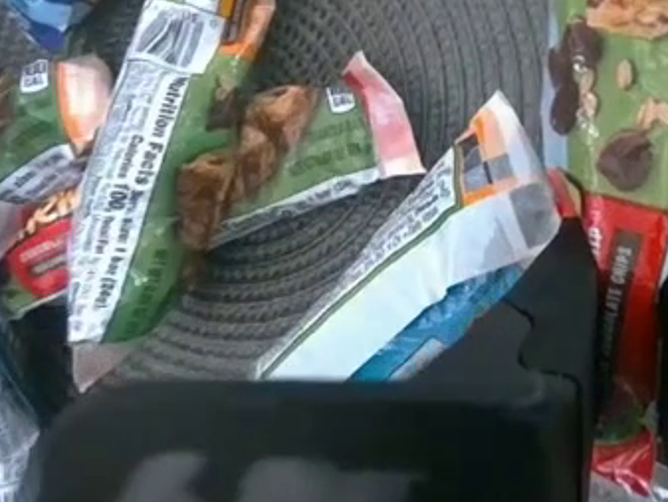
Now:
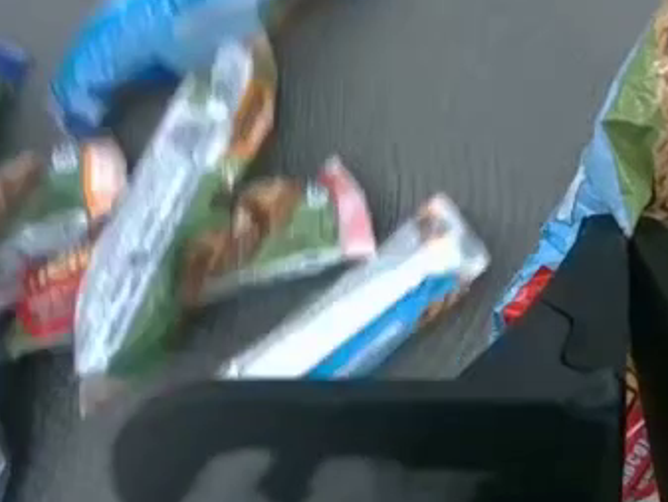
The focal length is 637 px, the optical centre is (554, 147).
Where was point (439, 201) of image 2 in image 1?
[497, 92]
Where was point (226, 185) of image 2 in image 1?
[224, 95]
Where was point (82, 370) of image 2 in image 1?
[73, 337]
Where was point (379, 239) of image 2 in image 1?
[424, 154]
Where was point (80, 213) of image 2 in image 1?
[62, 143]
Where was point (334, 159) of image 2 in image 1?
[356, 50]
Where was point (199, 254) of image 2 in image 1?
[202, 184]
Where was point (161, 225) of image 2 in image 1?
[147, 153]
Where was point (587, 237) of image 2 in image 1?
on the gripper
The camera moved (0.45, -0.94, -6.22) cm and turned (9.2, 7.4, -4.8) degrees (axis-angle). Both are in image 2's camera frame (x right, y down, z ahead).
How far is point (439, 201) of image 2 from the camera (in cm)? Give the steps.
Same point in image 1: (497, 92)
Lens distortion: small
Corrected for the turn = (497, 92) rotated by (-9.2, -7.4, 4.8) degrees = (413, 186)
Parallax in x = 413 - 439 = -26 px
Pixels from centre = 413 - 554 = -141 px
Depth = (focal length * move right - pixels from centre * move ahead) / parallax = (637 * 0.45 - (-141) * (-6.22)) / (-26) = (286.65 - 877.02) / (-26) = -590.37 / (-26) = 22.7 cm
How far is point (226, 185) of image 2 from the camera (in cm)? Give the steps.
Same point in image 1: (224, 95)
Lens distortion: small
Corrected for the turn = (224, 95) rotated by (-9.2, -7.4, 4.8) degrees = (115, 164)
Parallax in x = 115 - 226 = -111 px
Pixels from centre = 115 - 554 = -439 px
Depth = (focal length * move right - pixels from centre * move ahead) / parallax = (637 * 0.45 - (-439) * (-6.22)) / (-111) = (286.65 - 2730.58) / (-111) = -2443.93 / (-111) = 22.0 cm
